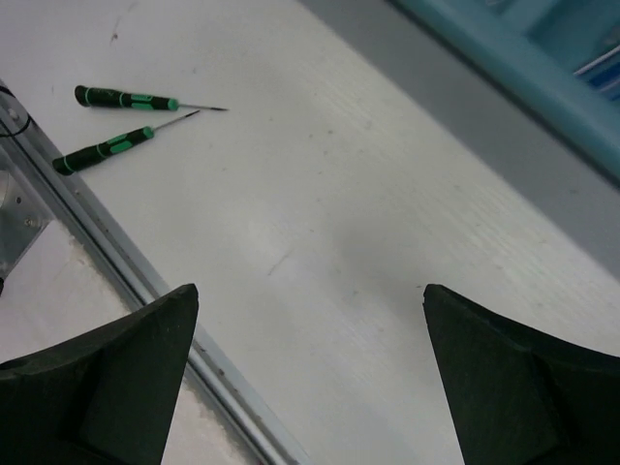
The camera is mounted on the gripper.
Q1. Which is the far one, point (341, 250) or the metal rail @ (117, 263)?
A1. the metal rail @ (117, 263)

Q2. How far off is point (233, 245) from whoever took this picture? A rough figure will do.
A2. 310 mm

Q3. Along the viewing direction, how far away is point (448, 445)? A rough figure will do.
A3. 261 mm

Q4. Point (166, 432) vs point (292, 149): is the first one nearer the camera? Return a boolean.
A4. true

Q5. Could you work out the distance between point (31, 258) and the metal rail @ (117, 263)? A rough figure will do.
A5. 94 mm

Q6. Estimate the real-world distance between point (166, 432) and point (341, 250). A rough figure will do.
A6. 188 mm

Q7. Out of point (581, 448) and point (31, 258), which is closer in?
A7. point (581, 448)

